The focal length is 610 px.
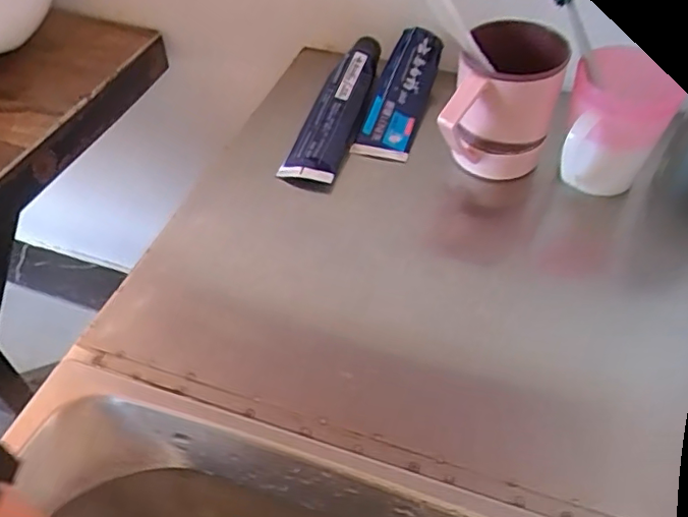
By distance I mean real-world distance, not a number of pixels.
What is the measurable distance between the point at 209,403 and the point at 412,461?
0.435ft

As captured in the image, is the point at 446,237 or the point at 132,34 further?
the point at 132,34

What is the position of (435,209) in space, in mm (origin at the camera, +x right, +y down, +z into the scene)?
(81, -44, 540)

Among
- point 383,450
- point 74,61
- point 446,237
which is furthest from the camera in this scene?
point 74,61

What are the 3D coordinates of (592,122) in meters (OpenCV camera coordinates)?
(0.183, -0.100, 0.447)

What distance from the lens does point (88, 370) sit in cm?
40.2

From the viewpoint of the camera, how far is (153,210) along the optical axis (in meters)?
1.129

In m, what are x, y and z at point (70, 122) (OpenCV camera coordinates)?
(-0.295, -0.147, 0.657)

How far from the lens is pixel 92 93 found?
662mm

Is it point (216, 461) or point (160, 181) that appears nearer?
point (216, 461)

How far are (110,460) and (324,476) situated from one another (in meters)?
0.139

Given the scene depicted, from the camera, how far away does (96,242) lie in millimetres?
1239

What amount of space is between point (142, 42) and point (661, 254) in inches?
24.58

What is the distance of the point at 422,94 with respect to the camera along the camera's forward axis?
1.989 feet

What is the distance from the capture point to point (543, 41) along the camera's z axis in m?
0.474

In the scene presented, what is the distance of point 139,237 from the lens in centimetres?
118.6

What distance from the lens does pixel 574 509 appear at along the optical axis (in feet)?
1.122

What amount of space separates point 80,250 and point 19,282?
1.206 feet

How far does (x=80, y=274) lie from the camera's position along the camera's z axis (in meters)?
1.360

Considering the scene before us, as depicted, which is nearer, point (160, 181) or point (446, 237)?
point (446, 237)

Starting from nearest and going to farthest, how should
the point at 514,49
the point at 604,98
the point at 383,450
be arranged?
1. the point at 383,450
2. the point at 604,98
3. the point at 514,49

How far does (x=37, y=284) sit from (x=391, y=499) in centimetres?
138.7

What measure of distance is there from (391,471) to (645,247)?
1.234ft
